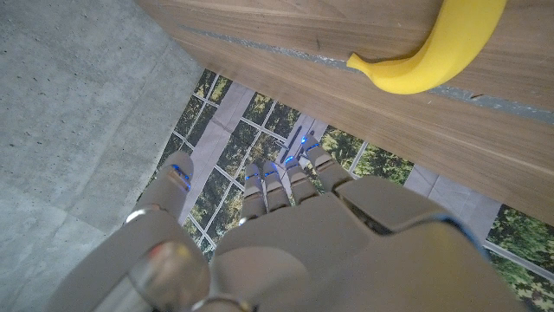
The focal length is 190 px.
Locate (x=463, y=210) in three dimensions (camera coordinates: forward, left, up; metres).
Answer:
(0.380, -0.375, -0.090)

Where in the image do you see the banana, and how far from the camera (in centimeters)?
(428,52), 15.9 centimeters

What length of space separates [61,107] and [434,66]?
989 millimetres

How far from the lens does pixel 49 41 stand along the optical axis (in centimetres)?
58.4

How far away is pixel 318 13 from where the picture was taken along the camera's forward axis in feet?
0.773

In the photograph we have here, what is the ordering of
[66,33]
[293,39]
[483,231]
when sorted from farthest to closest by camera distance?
[66,33] > [483,231] > [293,39]

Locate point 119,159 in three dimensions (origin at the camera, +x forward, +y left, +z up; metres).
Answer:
(0.846, 0.671, 0.005)

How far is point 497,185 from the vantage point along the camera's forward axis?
0.317 metres

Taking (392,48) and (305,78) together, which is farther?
(305,78)

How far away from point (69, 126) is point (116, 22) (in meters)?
0.373

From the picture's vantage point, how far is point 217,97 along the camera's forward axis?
2.801 ft

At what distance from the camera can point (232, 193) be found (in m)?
0.657

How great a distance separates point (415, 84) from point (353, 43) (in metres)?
0.092

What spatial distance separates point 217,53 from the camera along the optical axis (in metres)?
0.609

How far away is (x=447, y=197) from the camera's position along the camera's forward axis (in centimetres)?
39.7

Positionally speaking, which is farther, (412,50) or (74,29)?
(74,29)

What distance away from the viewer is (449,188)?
400 mm

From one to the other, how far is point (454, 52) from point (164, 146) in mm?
1060
